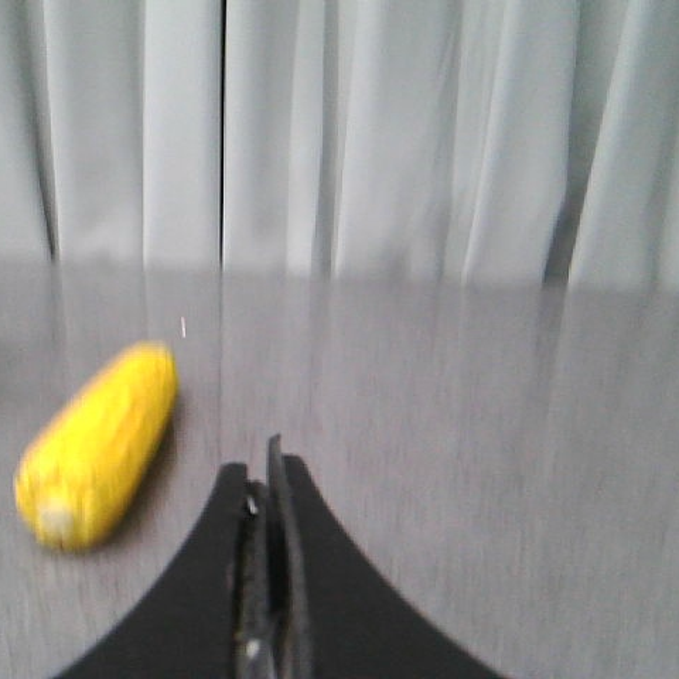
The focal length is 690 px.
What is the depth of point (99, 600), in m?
0.298
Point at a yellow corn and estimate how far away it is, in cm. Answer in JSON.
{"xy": [82, 467], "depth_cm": 31.8}
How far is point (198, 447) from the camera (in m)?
0.420
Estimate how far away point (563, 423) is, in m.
0.461
